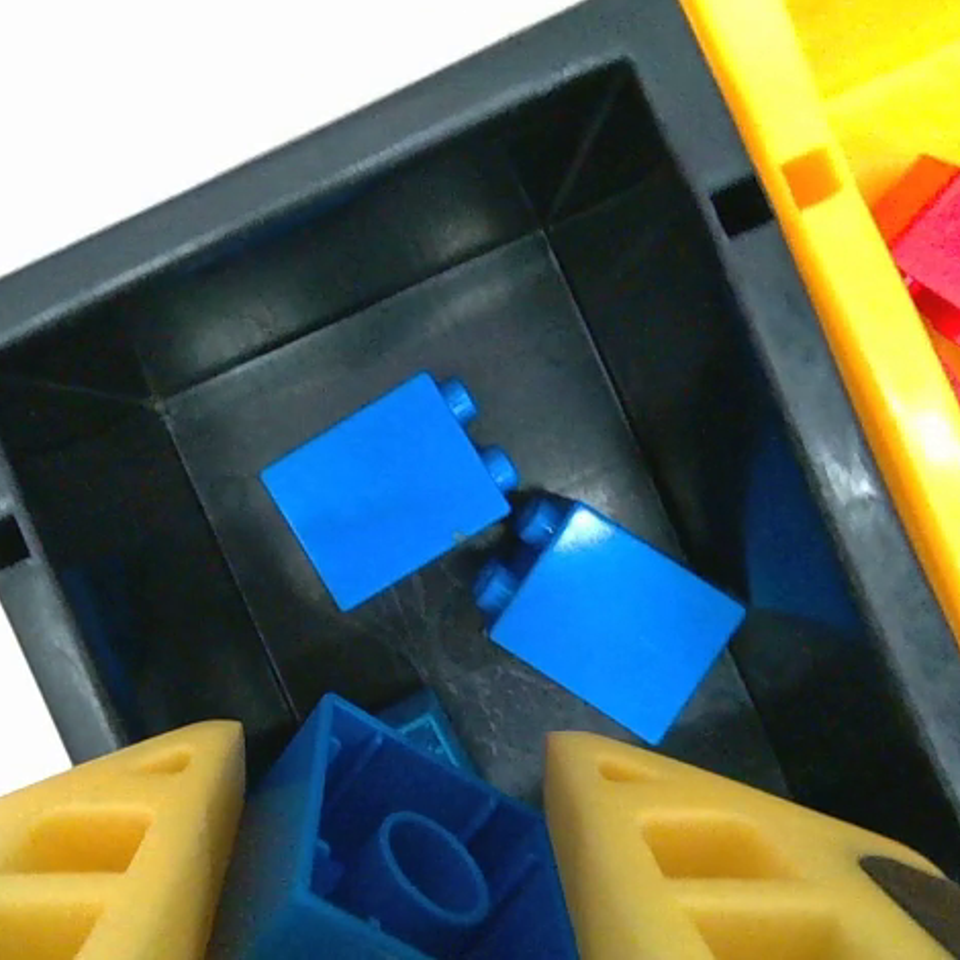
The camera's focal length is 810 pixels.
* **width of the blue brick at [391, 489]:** 38 mm
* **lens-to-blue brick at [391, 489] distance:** 154 mm
